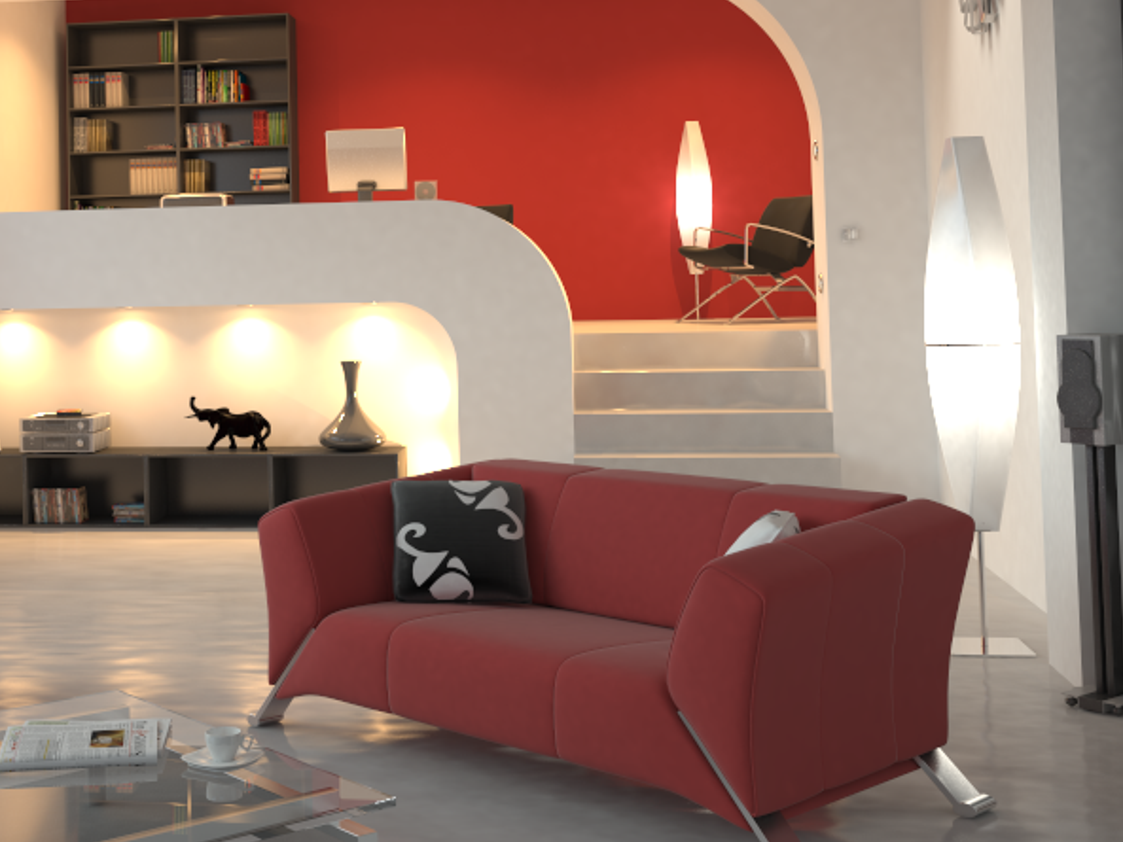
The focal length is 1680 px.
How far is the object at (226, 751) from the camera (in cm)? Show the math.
Opposite edges: (181, 755), (262, 755)
Real size ≈ 17.4 cm
Size in pixels = 262 − 181 = 81 px
Depth = focal length × real size ÷ size in pixels = 1680 × 17.4 ÷ 81 = 360.9 cm
